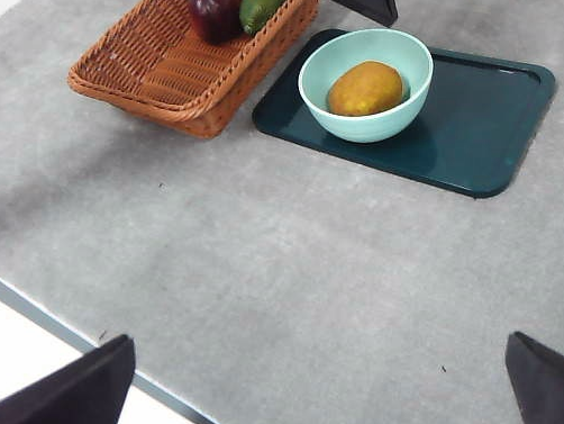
Query: How much distance lies between the spot at (437, 267) and the tabletop located at (323, 286), point to point in cm?
Result: 9.1 centimetres
Query: Does the gap between the lens and the tabletop located at (323, 286) exceed 17 centimetres?
Result: yes
Query: Depth of the spot at (428, 287) from the viewer in cm?
Result: 37.7 centimetres
Query: If I'm looking through this camera, how far away is the spot at (437, 267) in cm?
Result: 38.6 centimetres
Query: Let me know the depth of the spot at (244, 60). Answer in cm.
Result: 50.1 centimetres
